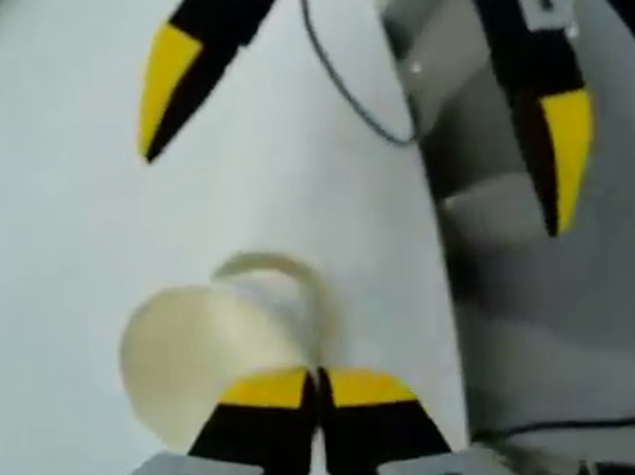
### Could you tell me how far apart point x=235, y=173 and point x=487, y=213 really are?
Approx. 219 millimetres.

### Check if point x=28, y=392 is closer to camera than point x=242, y=474. Yes or no?
No.

### Report the depth value at point x=0, y=227.
Approx. 305 millimetres.

### Is the gap between the camera and point x=411, y=404 smaller than 200 millimetres? Yes or no?
Yes.

### Find the distance between point x=157, y=47 and the camera.
Approx. 112 millimetres.

### the depth at point x=487, y=213?
Approx. 297 millimetres.

### Give the depth of point x=235, y=173 relative to the camera.
Approx. 302 millimetres.

